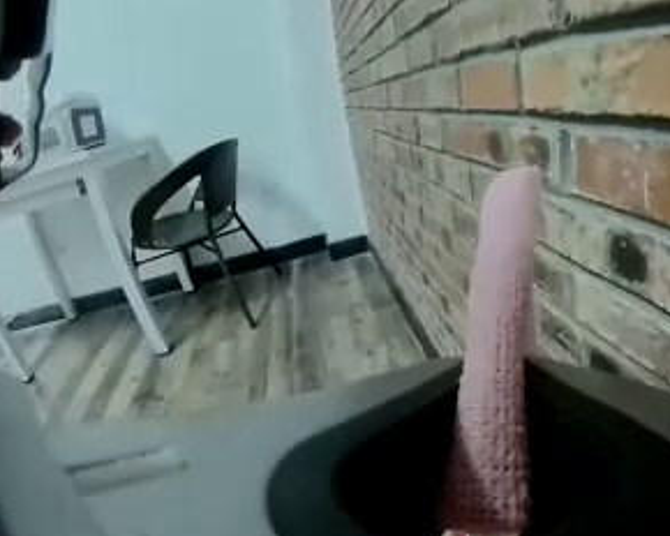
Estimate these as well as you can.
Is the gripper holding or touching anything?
It isn't clear from this view whether the gripper is holding or touching anything.
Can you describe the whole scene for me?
The photo shows a room with a pale wall on one side, a brick wall on the other and a wood-look floor. A dark chair stands by a white table in the background. In the foreground, a pink, textured object sticks up in front of a dark opening with a grey surface around it.
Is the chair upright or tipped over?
The chair is upright, standing on its legs.
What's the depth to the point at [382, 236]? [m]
1.31 meters.
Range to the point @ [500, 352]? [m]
0.09 meters.
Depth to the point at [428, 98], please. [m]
0.44 meters.
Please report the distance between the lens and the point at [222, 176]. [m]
1.42 meters.
